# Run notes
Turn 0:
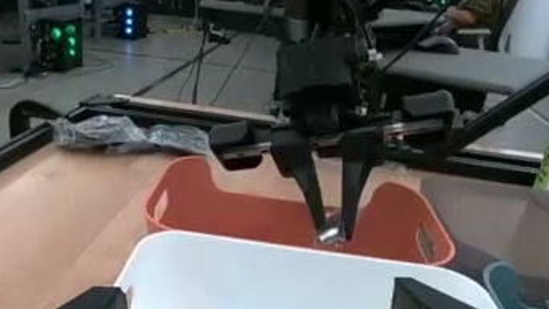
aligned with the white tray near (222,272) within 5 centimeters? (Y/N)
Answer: N.
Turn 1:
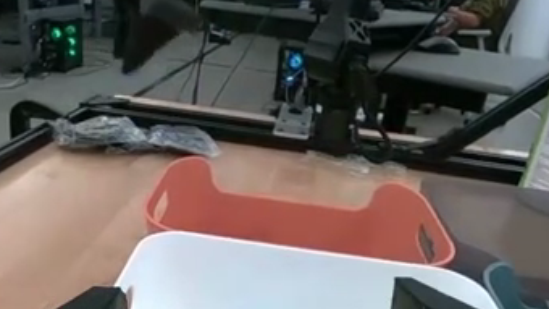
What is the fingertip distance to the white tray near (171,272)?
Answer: Approx. 21.8 centimeters.
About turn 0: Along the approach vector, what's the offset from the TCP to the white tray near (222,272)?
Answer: Approx. 19.3 centimeters.
